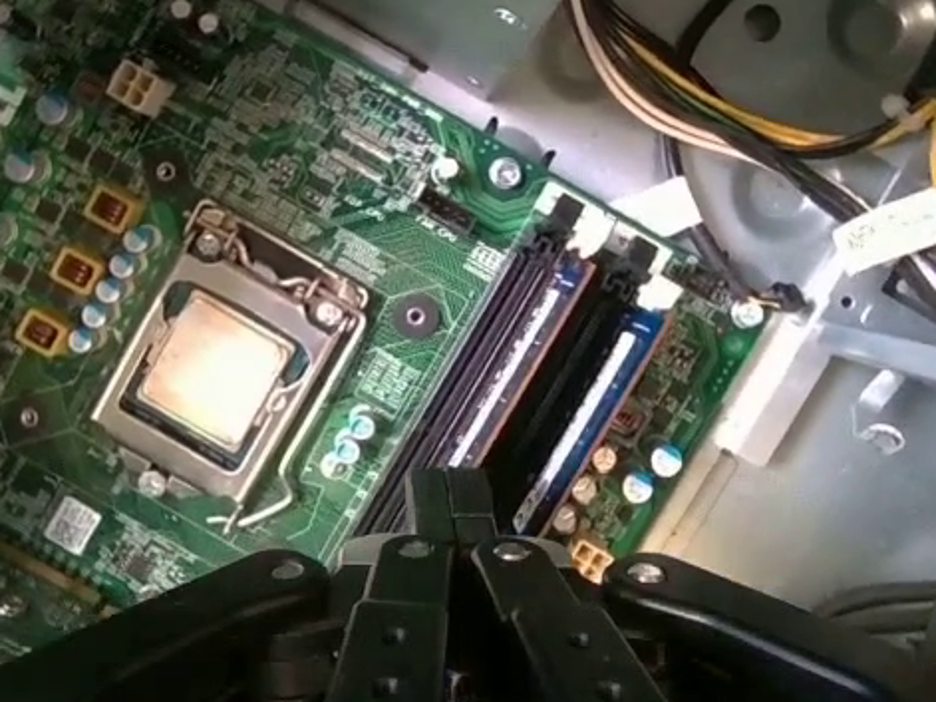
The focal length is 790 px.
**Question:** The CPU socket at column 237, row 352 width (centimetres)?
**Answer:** Around 5.1 centimetres, I'd say.

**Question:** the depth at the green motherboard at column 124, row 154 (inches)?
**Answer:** Roughly 8.1 inches from the viewpoint.

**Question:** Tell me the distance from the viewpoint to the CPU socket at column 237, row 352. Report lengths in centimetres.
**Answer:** I'd say 20.1 centimetres.

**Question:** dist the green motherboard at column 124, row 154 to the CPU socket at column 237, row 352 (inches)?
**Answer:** Best guess: 2.4 inches.

